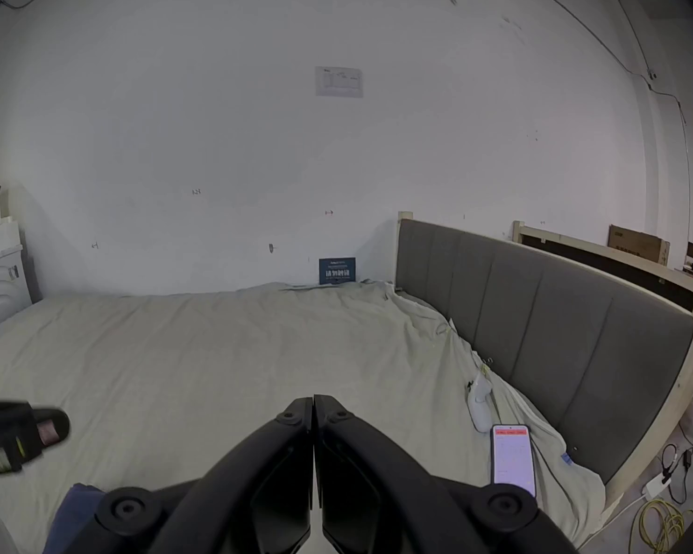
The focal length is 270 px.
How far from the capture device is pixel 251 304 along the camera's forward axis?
0.96 metres

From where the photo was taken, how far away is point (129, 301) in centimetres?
91.0

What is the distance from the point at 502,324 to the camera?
534mm

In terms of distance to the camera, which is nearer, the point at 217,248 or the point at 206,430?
the point at 206,430

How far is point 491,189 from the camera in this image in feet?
4.36

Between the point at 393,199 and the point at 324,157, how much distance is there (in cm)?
38.1

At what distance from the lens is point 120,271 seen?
40.12 inches

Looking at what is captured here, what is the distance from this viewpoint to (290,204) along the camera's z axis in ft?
3.74

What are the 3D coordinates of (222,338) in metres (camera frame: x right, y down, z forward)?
(-0.357, 0.177, 0.696)

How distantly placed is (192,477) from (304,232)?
1042mm

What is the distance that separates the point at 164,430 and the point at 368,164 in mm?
1220

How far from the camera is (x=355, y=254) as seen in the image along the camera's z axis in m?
1.27

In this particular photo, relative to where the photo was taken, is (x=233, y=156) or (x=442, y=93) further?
(x=442, y=93)

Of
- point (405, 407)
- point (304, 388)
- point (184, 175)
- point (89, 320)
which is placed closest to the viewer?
point (405, 407)

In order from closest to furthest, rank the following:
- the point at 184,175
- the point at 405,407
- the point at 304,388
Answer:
the point at 405,407, the point at 304,388, the point at 184,175

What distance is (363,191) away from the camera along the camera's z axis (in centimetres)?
119.2

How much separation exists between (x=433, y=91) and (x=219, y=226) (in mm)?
1258

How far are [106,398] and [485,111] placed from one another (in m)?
1.97

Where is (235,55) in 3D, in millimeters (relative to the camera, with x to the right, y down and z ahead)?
(-480, -1040, 873)

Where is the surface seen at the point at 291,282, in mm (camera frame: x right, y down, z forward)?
(-262, 26, 1239)

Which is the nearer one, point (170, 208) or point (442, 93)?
point (170, 208)

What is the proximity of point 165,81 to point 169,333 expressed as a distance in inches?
45.69

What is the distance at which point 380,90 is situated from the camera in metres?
1.07
